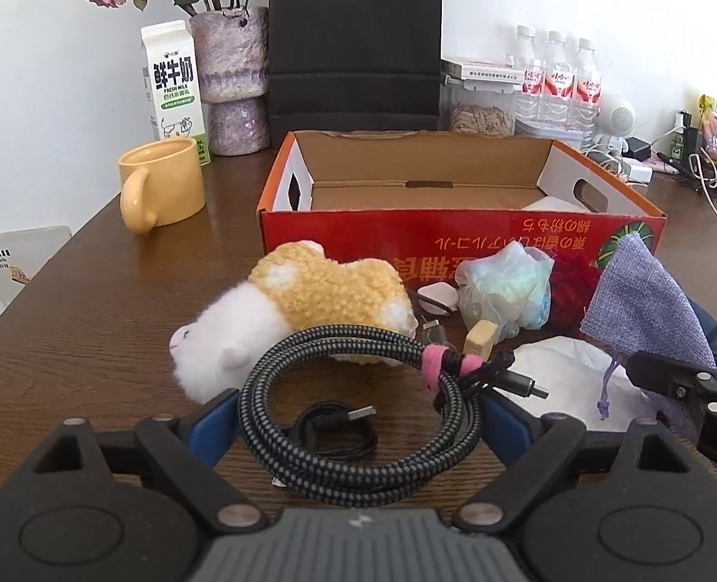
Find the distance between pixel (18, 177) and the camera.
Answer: 71.4 cm or so.
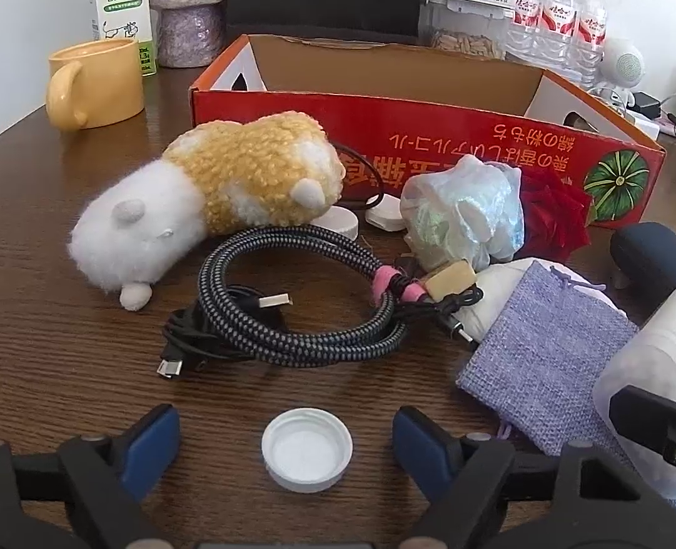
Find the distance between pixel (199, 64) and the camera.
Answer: 59.4 cm or so.
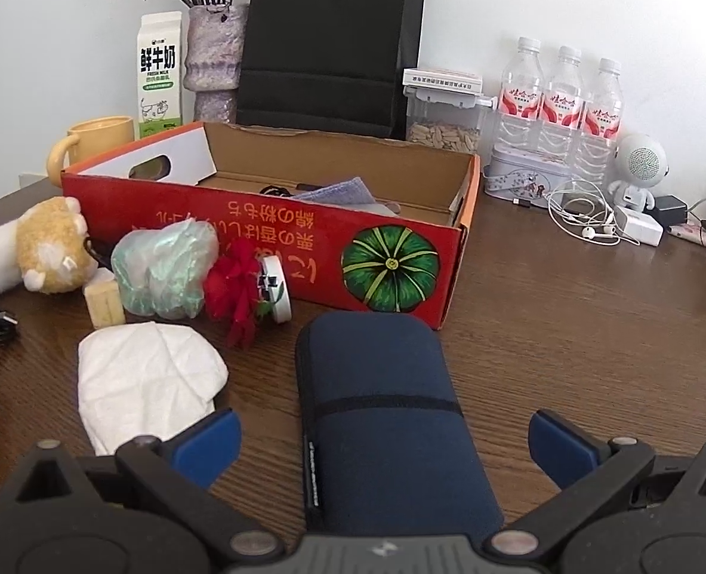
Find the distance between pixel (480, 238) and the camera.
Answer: 41.8 cm or so.
